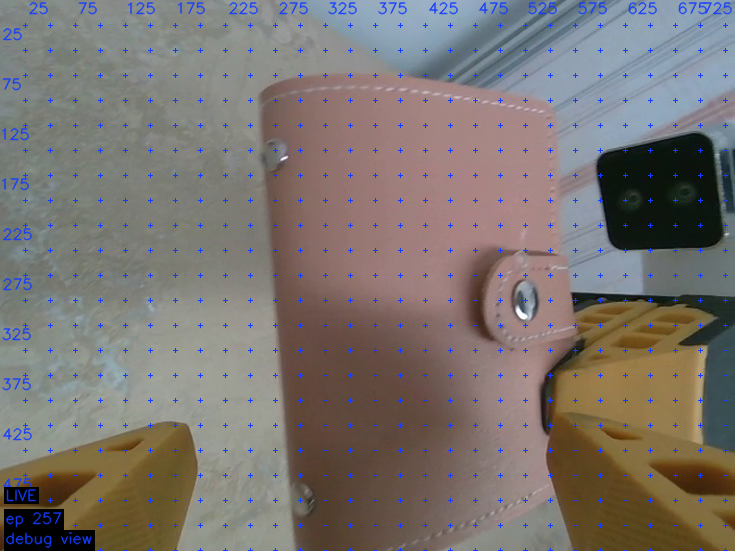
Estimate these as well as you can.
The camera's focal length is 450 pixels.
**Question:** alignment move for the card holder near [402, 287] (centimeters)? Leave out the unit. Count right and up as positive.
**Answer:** +0.8, +2.7

